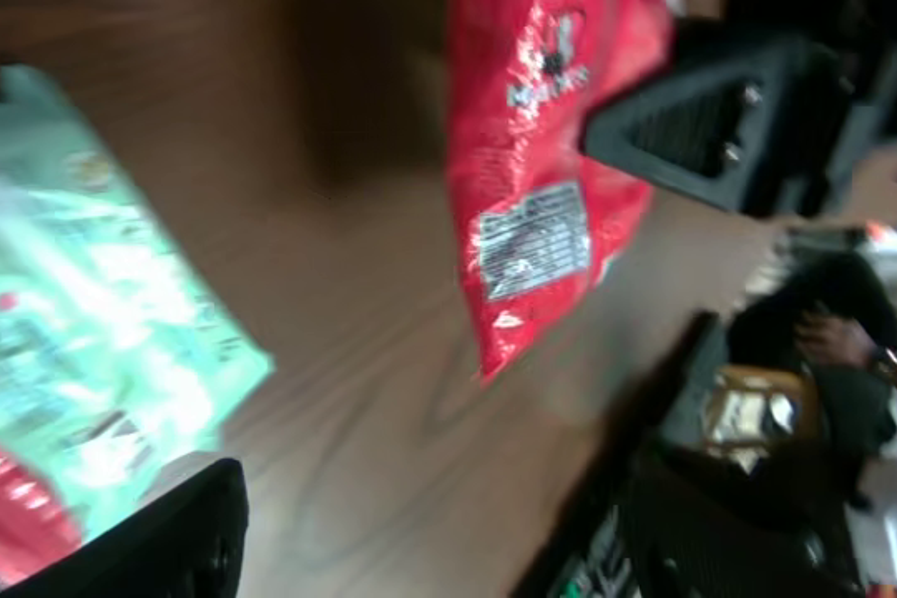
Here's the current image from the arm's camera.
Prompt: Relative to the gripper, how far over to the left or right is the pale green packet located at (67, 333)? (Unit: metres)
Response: My estimate is 0.110 metres left.

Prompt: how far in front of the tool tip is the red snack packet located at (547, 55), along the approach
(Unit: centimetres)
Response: 9.4 centimetres more.

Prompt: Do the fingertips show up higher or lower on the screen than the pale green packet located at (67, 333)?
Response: In the photo, the fingertips appear lower than the pale green packet located at (67, 333).

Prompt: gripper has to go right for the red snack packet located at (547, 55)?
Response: Yes.

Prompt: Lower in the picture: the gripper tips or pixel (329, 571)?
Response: In the picture, pixel (329, 571) appears lower than the gripper tips.

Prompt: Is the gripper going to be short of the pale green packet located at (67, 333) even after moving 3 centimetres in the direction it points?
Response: Yes.

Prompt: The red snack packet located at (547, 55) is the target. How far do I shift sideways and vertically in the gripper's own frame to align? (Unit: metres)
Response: Shift 0.033 metres right and 0.066 metres up.

